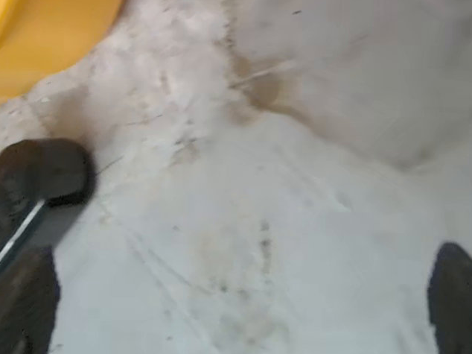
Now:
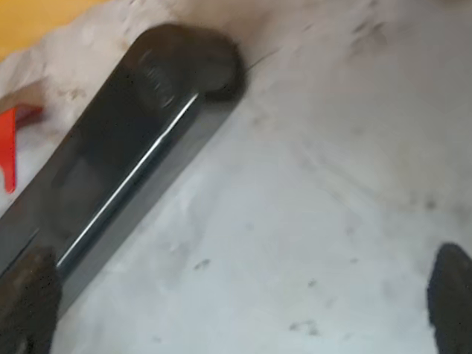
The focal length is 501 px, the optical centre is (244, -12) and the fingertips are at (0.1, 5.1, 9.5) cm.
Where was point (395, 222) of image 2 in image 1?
[199, 304]
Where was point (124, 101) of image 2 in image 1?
out of view
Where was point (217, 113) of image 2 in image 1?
[66, 215]
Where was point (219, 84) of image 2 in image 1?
[70, 190]
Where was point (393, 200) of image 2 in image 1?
[198, 285]
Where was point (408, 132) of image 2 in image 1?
[209, 227]
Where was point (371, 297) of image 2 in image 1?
out of view
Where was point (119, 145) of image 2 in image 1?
out of view
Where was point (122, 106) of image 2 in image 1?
out of view
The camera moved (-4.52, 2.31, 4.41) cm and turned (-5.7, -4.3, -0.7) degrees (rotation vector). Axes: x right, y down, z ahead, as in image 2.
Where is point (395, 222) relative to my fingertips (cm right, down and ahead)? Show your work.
In image 1: (199, 304)
Lens distortion: small
Without the rotation = (199, 304) rotated by (5.7, 4.3, 0.7) degrees = (235, 237)
Shift in x = 235 - 395 = -160 px
Pixels from centre = 235 - 244 = -9 px
Depth = (focal length * move right - pixels from centre * move ahead) / shift = (501 * (-4.52) - (-9) * 4.41) / (-160) = (-2264.52 - (-39.69)) / (-160) = -2224.83 / (-160) = 13.9 cm
Right of the camera ≈ 4.2 cm
Down from the camera ≈ 6.1 cm
Offset = (right, down, depth) - fingertips = (4.2, 6.1, 13.9) - (0.1, 5.1, 9.5) = (4.1, 1.0, 4.4) cm
Between the fingers? no
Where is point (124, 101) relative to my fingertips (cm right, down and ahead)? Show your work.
In image 1: out of view, so can't triangulate
Estimated depth ≈ 15.4 cm
Right of the camera ≈ -3.7 cm
Down from the camera ≈ 3.2 cm
Offset = (right, down, depth) - fingertips = (-3.7, 3.2, 15.4) - (0.1, 5.1, 9.5) = (-3.8, -1.9, 5.9) cm
Between the fingers? no
